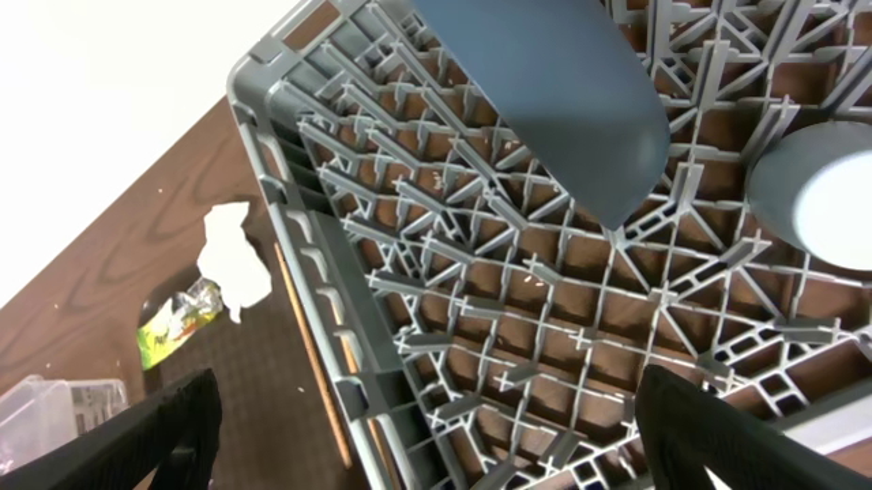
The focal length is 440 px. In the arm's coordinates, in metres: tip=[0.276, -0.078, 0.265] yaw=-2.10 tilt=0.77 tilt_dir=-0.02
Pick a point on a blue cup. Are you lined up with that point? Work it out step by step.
Blue cup: at (818, 189)
Going straight down, the gripper lands at: (584, 362)
Error right in the picture ≈ 0.123 m
Error up in the picture ≈ 0.086 m
Picture right, in the arm's axes = (cos(yaw), sin(yaw)) = (cos(-2.10), sin(-2.10)) = (-0.505, -0.863)
Picture up, in the arm's axes = (-sin(yaw), cos(yaw)) = (0.863, -0.505)
Move = error right × picture right + error up × picture up = 0.123 × (-0.505, -0.863) + 0.086 × (0.863, -0.505) = (0.012, -0.150) m
Goal = tip + move = (0.276, -0.078) + (0.012, -0.150) = (0.288, -0.228) m
Distance to move = √(0.012² + (-0.150)²) = 0.150 m
Lined up (within 0.02 m)? 0.150 ≥ 0.02, so no
